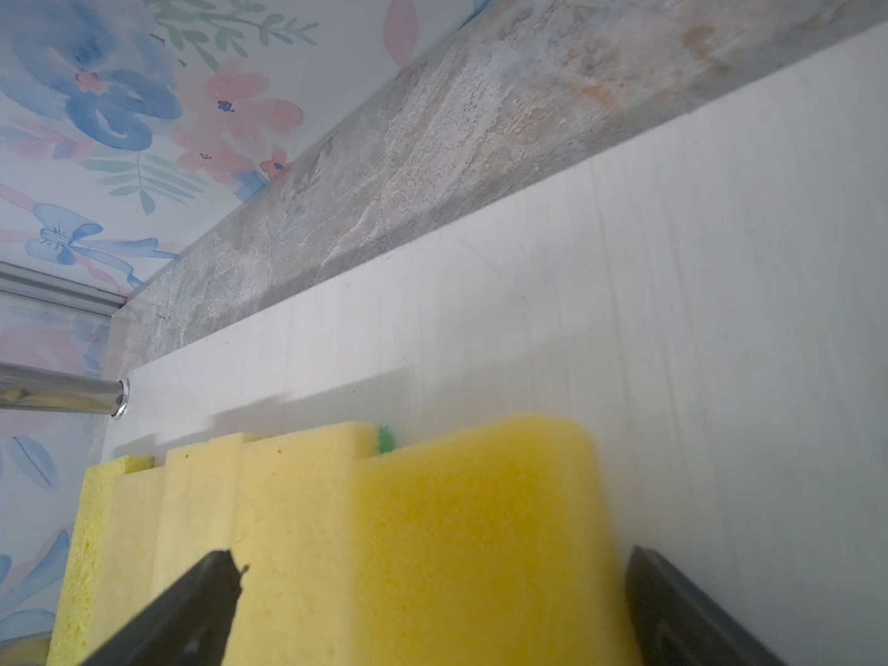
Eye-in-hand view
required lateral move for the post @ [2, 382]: left
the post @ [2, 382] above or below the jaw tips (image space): above
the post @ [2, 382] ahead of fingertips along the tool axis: 17.7 cm
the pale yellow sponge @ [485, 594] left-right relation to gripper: right
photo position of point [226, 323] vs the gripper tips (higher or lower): higher
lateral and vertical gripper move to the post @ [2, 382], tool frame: left: 28.4 cm, down: 6.2 cm
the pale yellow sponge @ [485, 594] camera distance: 9.2 cm
